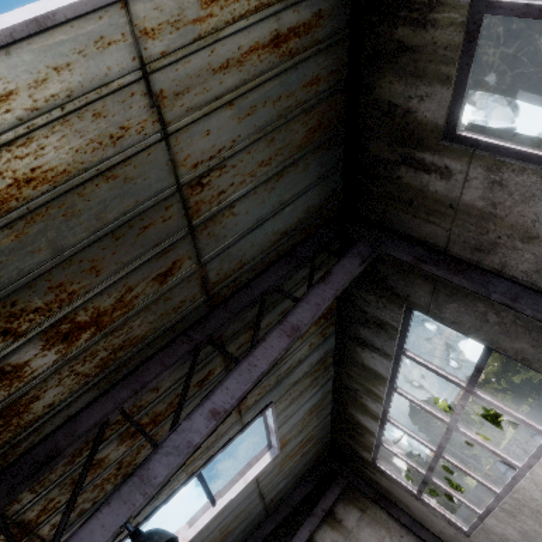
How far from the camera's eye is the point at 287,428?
27.8 ft

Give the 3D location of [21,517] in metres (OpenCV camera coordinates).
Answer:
(-2.48, 2.44, 4.28)

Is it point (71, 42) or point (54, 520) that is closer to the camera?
point (71, 42)

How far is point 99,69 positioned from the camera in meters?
2.67

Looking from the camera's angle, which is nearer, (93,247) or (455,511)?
(93,247)

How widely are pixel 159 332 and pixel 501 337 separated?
380 centimetres

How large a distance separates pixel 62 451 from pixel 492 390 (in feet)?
132

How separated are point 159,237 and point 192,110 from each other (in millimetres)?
1076

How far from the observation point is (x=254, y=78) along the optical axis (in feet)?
11.9

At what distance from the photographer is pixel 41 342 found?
339 centimetres

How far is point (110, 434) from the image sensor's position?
4.65m

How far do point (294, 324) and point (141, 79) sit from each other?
9.02 ft

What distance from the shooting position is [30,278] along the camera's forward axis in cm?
303

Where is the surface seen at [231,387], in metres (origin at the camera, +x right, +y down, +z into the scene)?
(-0.38, 1.08, 4.21)

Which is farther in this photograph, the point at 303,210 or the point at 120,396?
the point at 303,210

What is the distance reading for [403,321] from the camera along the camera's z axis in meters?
6.47

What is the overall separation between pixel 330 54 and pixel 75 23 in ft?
8.04

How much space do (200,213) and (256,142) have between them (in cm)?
81

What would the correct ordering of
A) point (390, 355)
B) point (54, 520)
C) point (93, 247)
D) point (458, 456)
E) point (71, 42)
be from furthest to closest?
point (458, 456), point (390, 355), point (54, 520), point (93, 247), point (71, 42)

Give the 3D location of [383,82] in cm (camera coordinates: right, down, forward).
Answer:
(103, -177, 431)

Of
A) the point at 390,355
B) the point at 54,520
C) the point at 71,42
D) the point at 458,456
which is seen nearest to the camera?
the point at 71,42

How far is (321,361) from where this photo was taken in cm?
793

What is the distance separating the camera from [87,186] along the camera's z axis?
301cm
